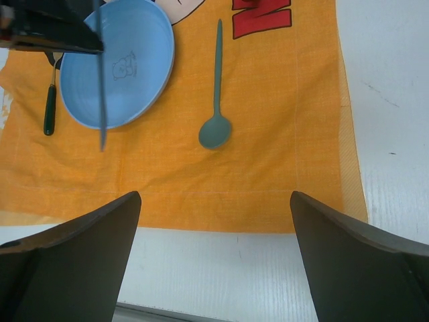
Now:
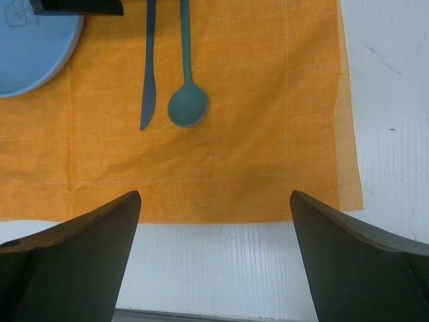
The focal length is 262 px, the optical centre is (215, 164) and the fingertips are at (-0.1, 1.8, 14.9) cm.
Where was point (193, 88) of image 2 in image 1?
[220, 119]
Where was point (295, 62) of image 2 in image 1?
[303, 97]
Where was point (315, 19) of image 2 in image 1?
[320, 64]
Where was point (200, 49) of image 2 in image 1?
[227, 88]
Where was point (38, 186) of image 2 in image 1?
[94, 194]
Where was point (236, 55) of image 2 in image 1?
[256, 93]
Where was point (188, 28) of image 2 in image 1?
[219, 73]
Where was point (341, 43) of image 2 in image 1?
[343, 82]
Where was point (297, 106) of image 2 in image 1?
[304, 132]
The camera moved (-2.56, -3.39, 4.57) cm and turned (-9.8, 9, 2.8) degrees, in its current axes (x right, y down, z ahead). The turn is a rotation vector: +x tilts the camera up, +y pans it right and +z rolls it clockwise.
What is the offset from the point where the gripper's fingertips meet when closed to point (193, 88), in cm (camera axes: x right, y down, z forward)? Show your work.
Same point in image 1: (220, 119)
Lens distortion: small
Without the rotation = (220, 119) rotated by (9.8, -9, -2.8) degrees = (174, 71)
Parallax in x = 174 - 193 = -19 px
Pixels from centre = 174 - 215 = -41 px
Depth = (focal length × move right - pixels from centre × move ahead) / parallax = (262 × (-2.56) - (-41) × 4.57) / (-19) = (-670.72 - (-187.37)) / (-19) = -483.35 / (-19) = 25.4 cm
Right of the camera = (x - centre x) × depth / focal length = (193 - 215) × 25.4 / 262 = -2.1 cm
Down from the camera = (y - centre y) × depth / focal length = (88 - 164) × 25.4 / 262 = -7.4 cm
Offset = (right, down, depth) - fingertips = (-2.1, -7.4, 25.4) - (-0.1, 1.8, 14.9) = (-2.0, -9.2, 10.5) cm
If I closed now, would that point be between the fingertips? no
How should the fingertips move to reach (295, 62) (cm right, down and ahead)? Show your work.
Same point in image 1: (303, 97)
Lens distortion: small
Without the rotation = (303, 97) rotated by (9.8, -9, -2.8) degrees = (258, 47)
Parallax in x = 258 - 295 = -37 px
Pixels from centre = 258 - 215 = 43 px
Depth = (focal length × move right - pixels from centre × move ahead) / parallax = (262 × (-2.56) - 43 × 4.57) / (-37) = (-670.72 - 196.51) / (-37) = -867.23 / (-37) = 23.4 cm
Right of the camera ≈ 7.2 cm
Down from the camera ≈ -9.3 cm
Offset = (right, down, depth) - fingertips = (7.2, -9.3, 23.4) - (-0.1, 1.8, 14.9) = (7.3, -11.1, 8.5) cm
If I closed now, would that point be between the fingertips? no
